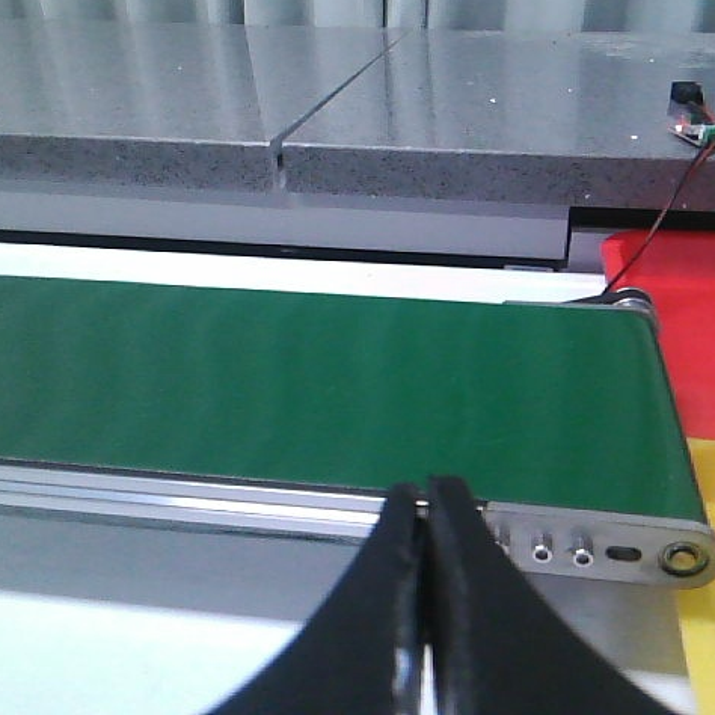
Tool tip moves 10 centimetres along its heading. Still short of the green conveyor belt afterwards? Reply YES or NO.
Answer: YES
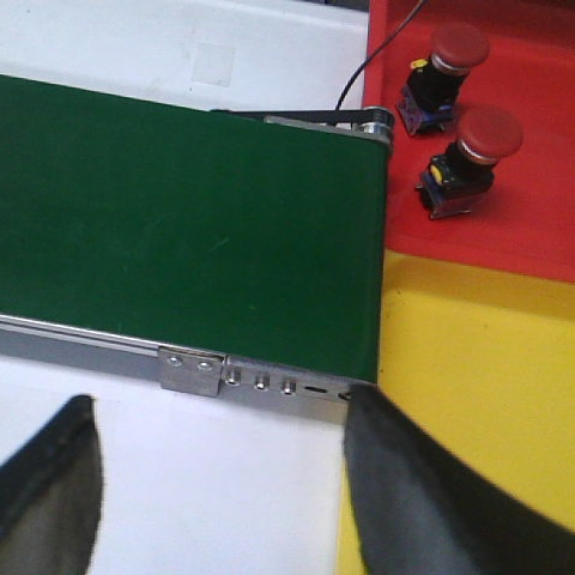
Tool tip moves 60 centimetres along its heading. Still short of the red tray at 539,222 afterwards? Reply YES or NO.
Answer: NO
